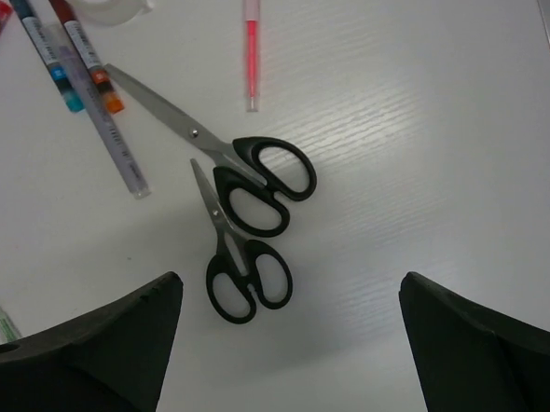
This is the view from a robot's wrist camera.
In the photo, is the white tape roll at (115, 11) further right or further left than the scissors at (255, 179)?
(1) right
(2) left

2

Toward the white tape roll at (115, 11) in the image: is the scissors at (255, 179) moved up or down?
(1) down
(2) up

2

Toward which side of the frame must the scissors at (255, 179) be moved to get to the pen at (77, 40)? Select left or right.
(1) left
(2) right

1

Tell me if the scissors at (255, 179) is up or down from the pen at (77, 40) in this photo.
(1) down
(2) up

1

